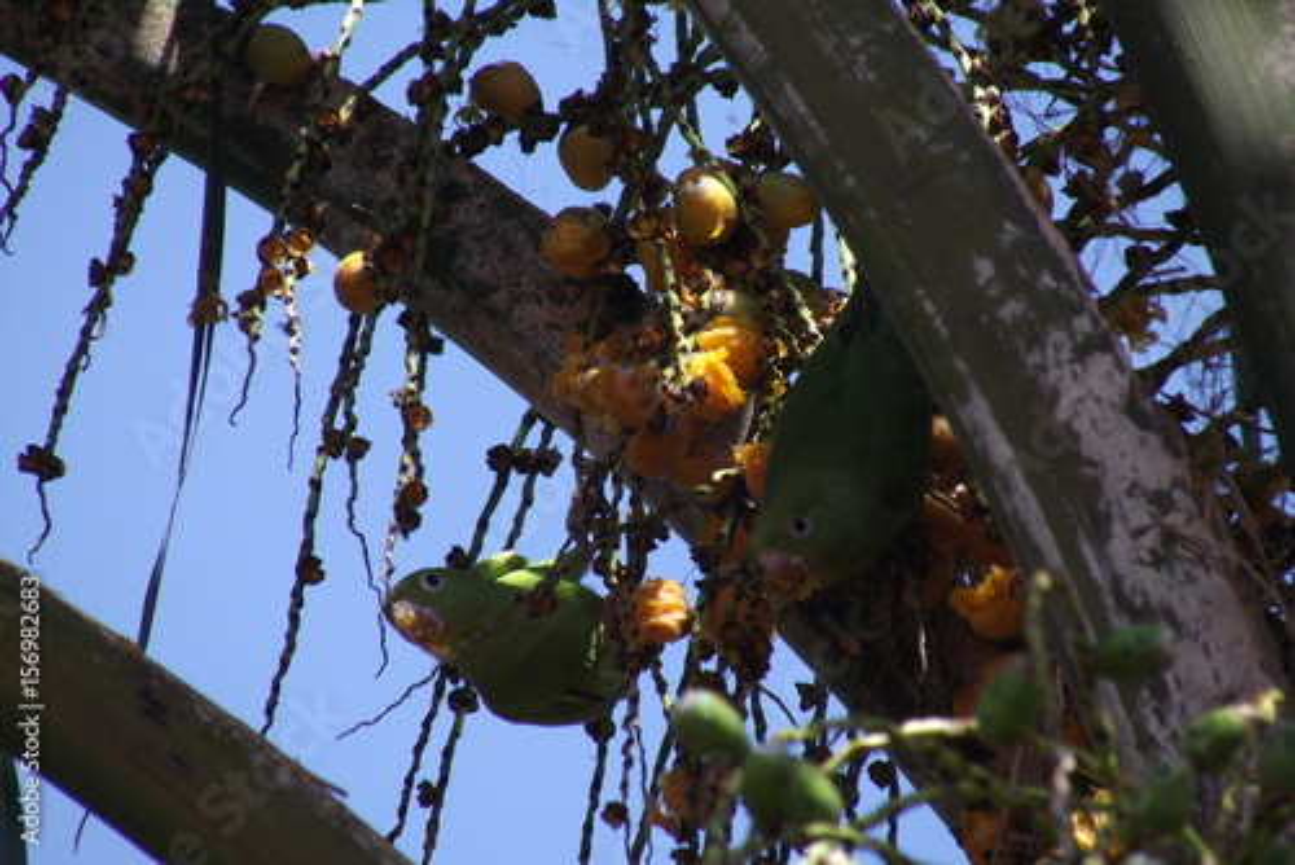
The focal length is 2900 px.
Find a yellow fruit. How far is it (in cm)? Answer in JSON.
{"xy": [705, 208], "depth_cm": 136.3}
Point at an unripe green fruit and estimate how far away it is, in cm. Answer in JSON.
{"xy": [788, 793], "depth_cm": 85.9}
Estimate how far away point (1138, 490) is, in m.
1.037
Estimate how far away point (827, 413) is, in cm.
129.2
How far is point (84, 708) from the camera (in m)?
1.109
